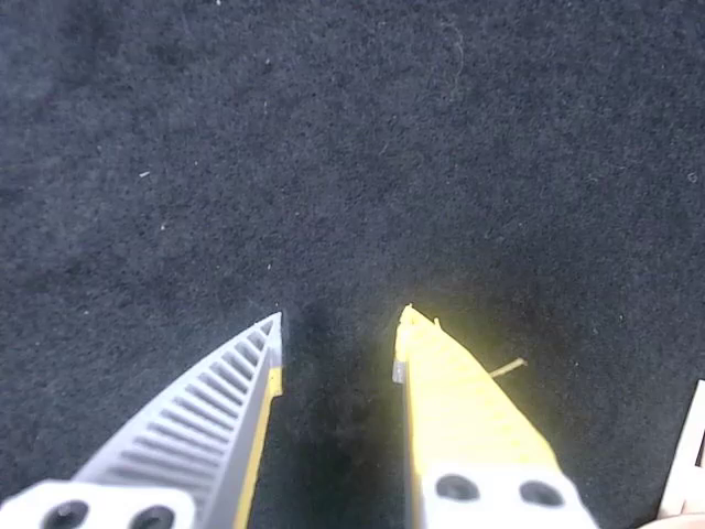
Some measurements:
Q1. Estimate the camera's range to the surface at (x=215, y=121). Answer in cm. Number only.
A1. 13.7

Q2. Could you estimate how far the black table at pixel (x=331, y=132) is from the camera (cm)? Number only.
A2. 14.2

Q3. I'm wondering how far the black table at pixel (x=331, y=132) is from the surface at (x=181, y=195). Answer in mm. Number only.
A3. 45

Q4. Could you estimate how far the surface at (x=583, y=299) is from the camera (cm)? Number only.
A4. 15.9

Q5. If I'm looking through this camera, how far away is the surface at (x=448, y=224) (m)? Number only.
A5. 0.150

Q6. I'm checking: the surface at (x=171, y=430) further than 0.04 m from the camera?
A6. Yes

